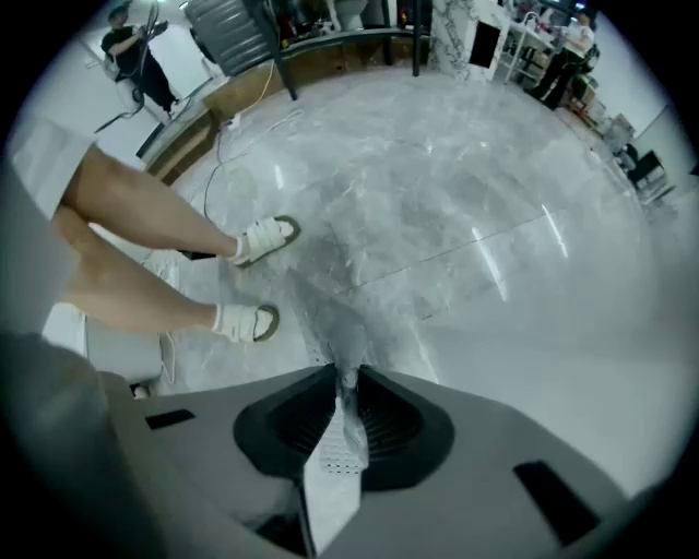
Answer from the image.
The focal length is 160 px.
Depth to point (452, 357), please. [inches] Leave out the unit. 15.6
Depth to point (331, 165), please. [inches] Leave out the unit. 21.3
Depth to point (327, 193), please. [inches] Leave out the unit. 20.4
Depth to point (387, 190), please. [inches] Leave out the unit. 19.5
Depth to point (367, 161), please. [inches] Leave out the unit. 20.7
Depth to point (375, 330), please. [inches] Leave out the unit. 17.0
